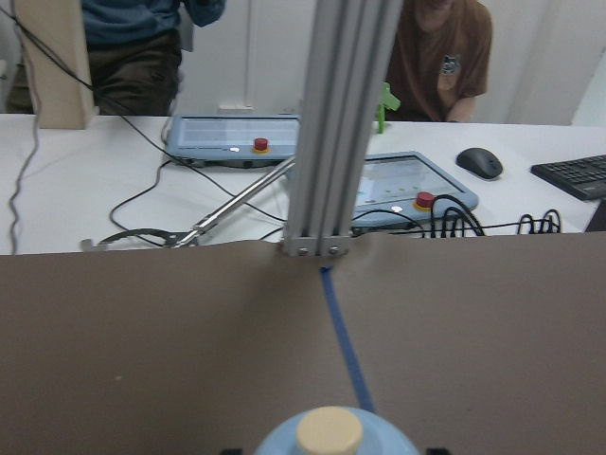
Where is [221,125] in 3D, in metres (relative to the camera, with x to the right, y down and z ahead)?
(-0.165, -0.209, 0.885)

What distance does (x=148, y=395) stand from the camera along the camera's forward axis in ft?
1.001

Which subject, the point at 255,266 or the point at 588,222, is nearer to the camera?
the point at 255,266

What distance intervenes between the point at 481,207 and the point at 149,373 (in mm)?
647

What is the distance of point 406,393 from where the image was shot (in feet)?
1.076

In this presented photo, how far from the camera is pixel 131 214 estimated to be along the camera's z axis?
0.659 m

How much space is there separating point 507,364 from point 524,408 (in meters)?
0.041

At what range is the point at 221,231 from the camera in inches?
25.44

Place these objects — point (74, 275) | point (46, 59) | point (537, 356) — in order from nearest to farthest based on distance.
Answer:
point (537, 356) < point (74, 275) < point (46, 59)

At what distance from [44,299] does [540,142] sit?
1095 mm

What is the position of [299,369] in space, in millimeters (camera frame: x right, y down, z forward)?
(-3, 107, 338)

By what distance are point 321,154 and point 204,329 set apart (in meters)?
0.192

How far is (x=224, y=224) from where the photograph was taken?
2.171 ft

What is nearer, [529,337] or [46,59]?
[529,337]

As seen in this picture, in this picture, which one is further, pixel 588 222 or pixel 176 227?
pixel 588 222

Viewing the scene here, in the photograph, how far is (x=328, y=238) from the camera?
0.462 metres

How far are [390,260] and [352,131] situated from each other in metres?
0.142

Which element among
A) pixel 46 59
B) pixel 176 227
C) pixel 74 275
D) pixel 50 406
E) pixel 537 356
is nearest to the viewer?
pixel 50 406

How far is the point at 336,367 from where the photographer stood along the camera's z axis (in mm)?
343

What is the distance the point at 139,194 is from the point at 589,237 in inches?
25.26

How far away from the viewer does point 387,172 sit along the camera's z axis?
2.701 feet

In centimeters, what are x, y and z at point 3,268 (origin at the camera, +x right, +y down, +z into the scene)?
(-27.4, 3.6, 40.0)

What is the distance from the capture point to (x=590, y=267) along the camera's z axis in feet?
1.611
